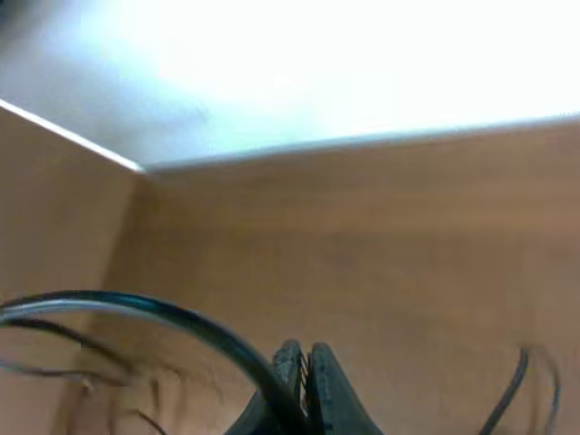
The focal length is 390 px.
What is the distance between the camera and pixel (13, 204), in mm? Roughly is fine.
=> Around 804 millimeters.
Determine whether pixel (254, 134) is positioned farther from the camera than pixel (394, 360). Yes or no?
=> yes
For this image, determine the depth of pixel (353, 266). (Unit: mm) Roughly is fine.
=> 542 millimeters, roughly.
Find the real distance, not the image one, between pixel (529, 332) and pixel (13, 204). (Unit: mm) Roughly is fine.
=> Just about 910 millimeters.
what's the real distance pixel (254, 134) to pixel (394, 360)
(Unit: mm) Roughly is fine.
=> Just about 437 millimeters.
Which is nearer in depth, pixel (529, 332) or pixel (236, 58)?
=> Pixel (529, 332) sits closer.
